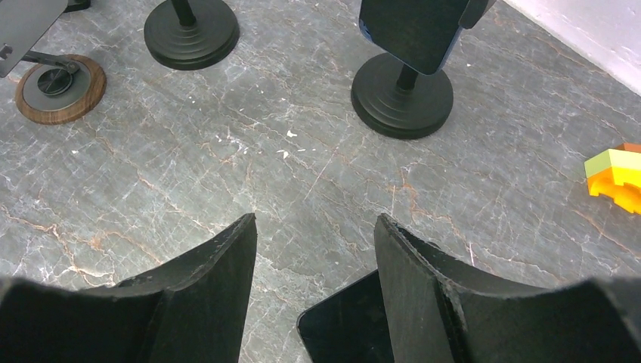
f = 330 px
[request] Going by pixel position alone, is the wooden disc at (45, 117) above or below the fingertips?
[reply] The wooden disc at (45, 117) appears above the fingertips in the image.
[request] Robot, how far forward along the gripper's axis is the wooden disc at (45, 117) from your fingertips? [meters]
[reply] Only counting the approach direction, the wooden disc at (45, 117) is forward of the fingertip plane by 0.191 meters.
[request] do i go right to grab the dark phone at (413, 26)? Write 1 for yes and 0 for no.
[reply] 1
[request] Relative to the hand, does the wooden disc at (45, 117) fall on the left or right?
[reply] In the photo, the wooden disc at (45, 117) is found to the left of the gripper.
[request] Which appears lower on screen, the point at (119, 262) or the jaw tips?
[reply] The point at (119, 262) is lower in the 2D image.
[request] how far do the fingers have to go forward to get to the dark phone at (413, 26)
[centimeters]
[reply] The fingertips would draw level with the dark phone at (413, 26) after a forward move of 13.6 centimeters.
